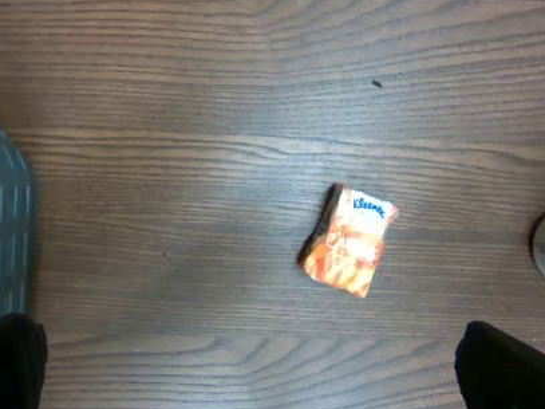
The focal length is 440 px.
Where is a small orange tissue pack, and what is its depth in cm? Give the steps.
Position in the image: (346, 247)
Edge pixels: (331, 284), (365, 194)
Size in pixels = sqrt((365 - 331)^2 + (284 - 194)^2) = 96 px
Actual size ≈ 7.3 cm
Depth = focal length * actual size / size in pixels = 440 * 7.3 / 96 = 33.5 cm
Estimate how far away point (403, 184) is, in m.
0.356
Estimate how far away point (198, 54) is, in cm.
34.8
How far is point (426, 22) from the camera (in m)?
0.356
